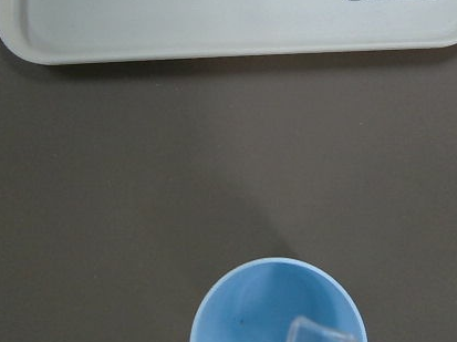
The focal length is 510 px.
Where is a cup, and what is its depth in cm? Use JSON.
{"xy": [246, 315], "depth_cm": 28.3}
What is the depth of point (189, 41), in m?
0.324
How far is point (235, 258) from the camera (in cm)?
30.6
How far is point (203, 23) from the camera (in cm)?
32.5
